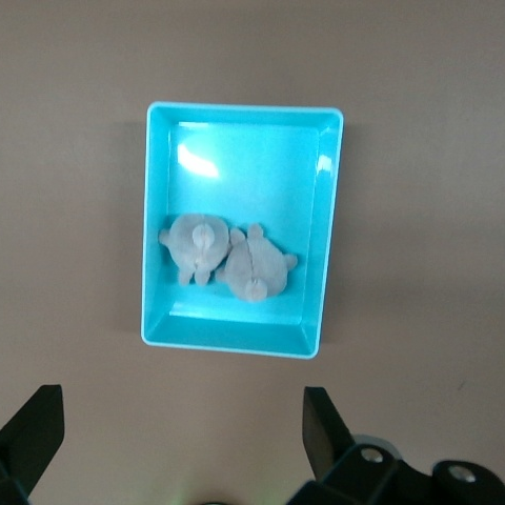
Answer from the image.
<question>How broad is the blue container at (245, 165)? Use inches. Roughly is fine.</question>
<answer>10 inches</answer>
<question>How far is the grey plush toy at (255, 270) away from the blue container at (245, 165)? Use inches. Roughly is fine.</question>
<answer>6 inches</answer>
